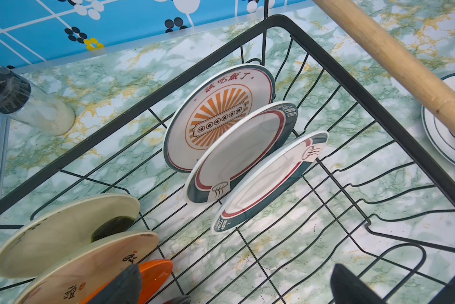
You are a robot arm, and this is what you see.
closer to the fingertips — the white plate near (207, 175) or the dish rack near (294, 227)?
the white plate
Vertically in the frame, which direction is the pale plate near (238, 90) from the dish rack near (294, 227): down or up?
up
